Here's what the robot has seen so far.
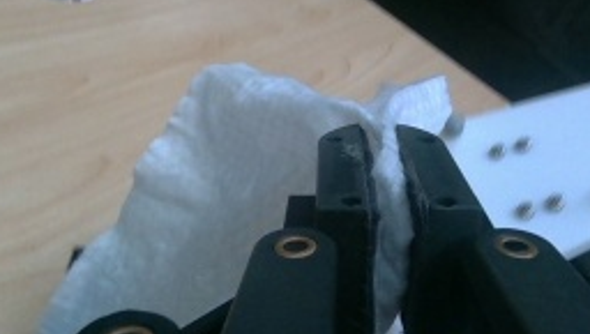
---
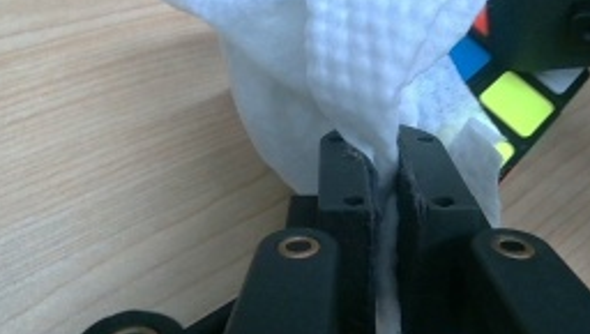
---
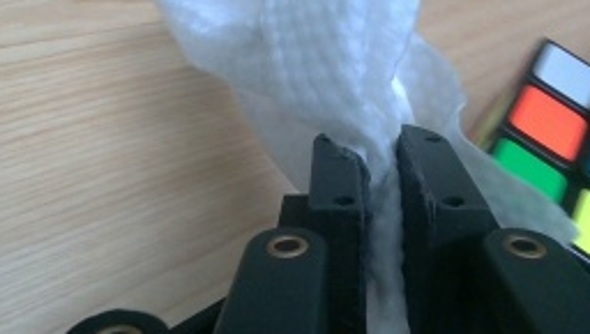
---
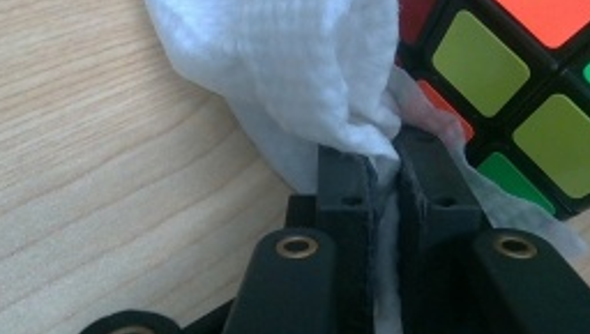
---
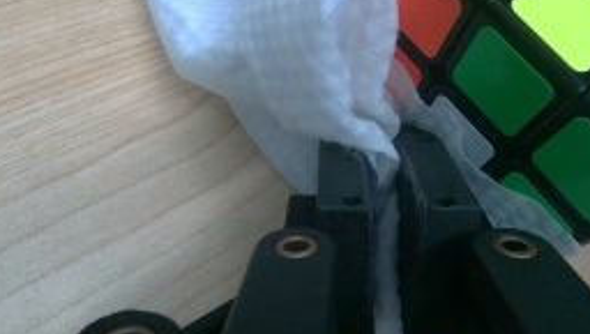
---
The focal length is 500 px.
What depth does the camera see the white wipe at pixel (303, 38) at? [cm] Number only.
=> 7.0
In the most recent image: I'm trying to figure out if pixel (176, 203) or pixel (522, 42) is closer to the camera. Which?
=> pixel (522, 42)
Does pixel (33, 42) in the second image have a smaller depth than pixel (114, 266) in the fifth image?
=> no
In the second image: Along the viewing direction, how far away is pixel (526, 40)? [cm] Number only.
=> 10.9
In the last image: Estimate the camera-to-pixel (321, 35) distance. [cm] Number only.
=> 6.9
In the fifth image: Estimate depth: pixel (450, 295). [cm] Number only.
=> 6.5
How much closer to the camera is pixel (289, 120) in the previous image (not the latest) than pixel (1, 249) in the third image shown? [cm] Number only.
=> 4.8
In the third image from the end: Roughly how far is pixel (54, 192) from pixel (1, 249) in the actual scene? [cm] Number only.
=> 1.8
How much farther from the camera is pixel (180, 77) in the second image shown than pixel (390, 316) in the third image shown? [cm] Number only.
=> 8.7
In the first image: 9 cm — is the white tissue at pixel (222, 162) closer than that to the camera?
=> no
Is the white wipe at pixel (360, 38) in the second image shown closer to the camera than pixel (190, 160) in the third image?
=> yes
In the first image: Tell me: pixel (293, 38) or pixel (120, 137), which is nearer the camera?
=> pixel (120, 137)
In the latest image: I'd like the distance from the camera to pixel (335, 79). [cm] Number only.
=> 7.1
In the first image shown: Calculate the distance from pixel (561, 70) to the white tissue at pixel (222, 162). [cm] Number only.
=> 121.2
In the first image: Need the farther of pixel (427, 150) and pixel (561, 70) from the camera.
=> pixel (561, 70)
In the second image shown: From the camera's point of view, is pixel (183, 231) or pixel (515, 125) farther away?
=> pixel (183, 231)
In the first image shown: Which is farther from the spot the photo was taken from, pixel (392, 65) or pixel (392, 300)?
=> pixel (392, 65)
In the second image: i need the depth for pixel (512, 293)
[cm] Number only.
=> 5.8
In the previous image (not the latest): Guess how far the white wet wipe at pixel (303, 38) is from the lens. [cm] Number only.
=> 7.0
